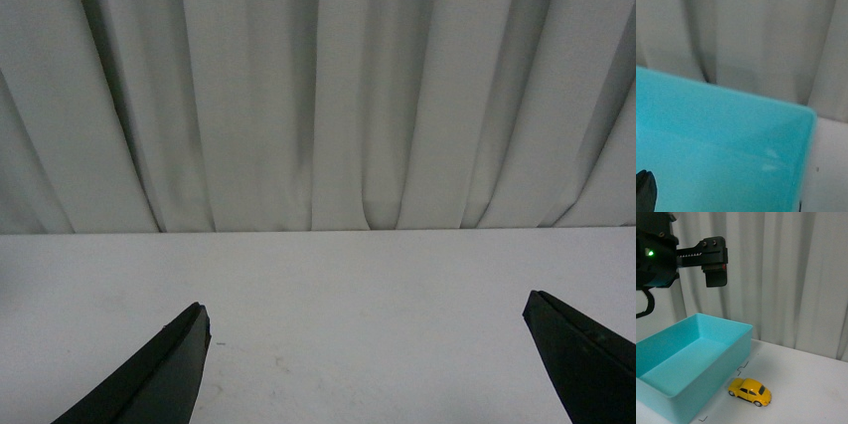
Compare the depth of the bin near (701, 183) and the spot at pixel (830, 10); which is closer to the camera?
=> the spot at pixel (830, 10)
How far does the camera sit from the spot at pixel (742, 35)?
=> 42.7 centimetres
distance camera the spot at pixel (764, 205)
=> 42.6 centimetres
